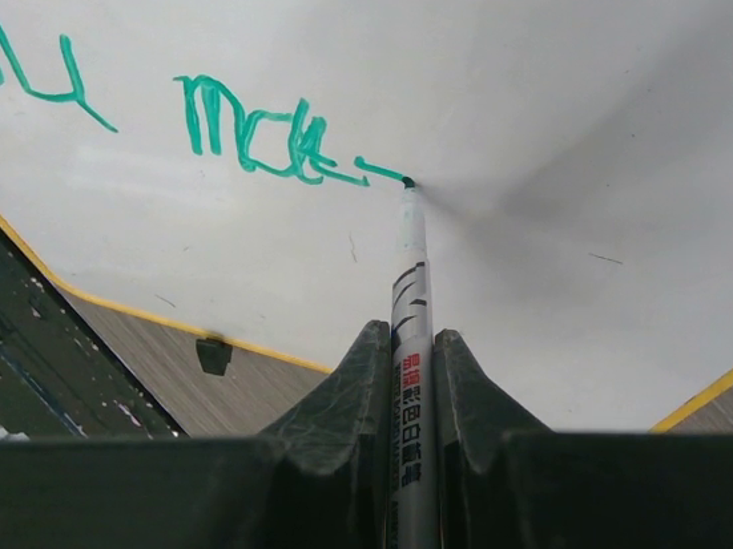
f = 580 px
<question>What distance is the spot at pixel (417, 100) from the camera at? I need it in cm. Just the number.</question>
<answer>16</answer>
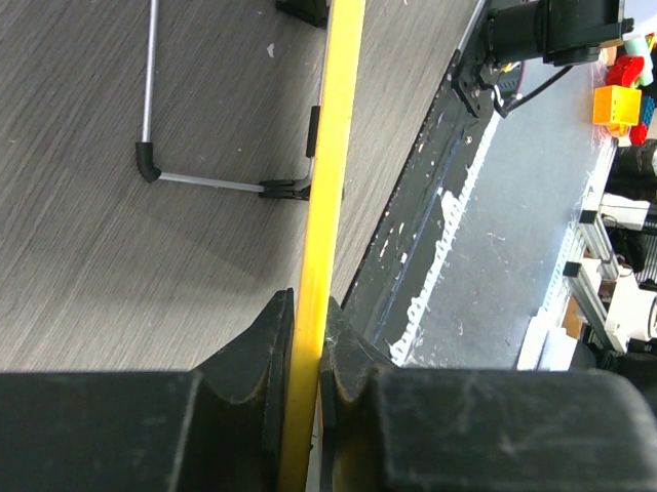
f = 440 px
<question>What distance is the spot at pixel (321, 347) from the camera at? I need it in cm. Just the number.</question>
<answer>10</answer>
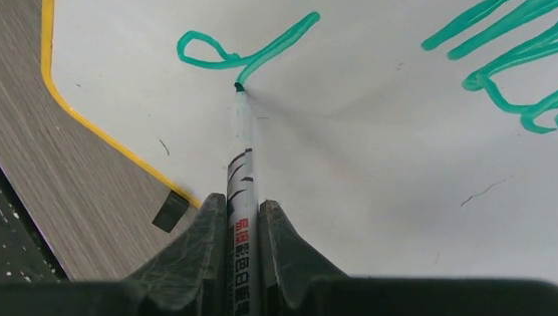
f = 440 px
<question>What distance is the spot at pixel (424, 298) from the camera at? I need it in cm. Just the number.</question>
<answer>4</answer>
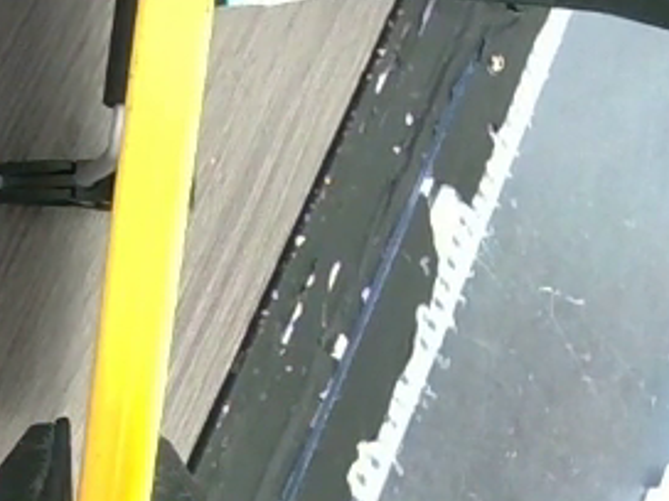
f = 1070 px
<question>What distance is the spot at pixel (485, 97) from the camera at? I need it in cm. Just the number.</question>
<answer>58</answer>
